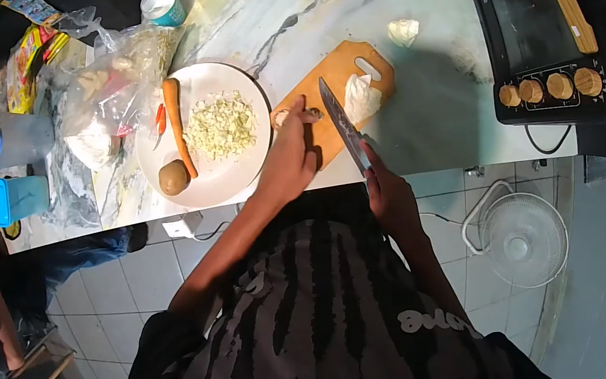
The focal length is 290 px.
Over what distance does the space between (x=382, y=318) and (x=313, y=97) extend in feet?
1.237

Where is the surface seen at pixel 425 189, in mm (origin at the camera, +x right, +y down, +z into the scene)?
(622, -8, 1401)

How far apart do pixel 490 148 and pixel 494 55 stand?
20.5 cm

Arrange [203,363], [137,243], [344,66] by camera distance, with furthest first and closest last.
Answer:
[137,243] → [344,66] → [203,363]

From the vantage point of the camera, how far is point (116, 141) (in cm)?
47.1

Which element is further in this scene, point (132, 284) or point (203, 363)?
point (132, 284)

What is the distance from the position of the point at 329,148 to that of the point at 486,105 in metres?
0.352

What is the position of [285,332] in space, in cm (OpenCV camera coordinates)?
(-1.6, 11.5, 21.7)

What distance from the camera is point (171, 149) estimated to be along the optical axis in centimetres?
49.7

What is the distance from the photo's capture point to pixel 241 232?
0.422 meters

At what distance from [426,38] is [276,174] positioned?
1.332 feet

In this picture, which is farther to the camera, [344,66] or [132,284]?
[132,284]

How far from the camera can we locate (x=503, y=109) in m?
0.474

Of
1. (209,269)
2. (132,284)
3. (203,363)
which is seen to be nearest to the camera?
(203,363)

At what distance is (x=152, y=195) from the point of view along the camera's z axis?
512 mm

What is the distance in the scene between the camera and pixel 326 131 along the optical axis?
1.633 ft

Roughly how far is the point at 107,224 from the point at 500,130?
0.856 meters

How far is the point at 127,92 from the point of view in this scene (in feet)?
1.335

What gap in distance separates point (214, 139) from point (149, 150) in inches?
5.15

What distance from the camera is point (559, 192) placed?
1417 millimetres

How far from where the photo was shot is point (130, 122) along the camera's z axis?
41.0 cm

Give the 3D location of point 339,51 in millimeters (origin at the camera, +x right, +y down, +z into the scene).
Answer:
(59, -249, 479)

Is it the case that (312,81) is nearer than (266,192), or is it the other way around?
(266,192)
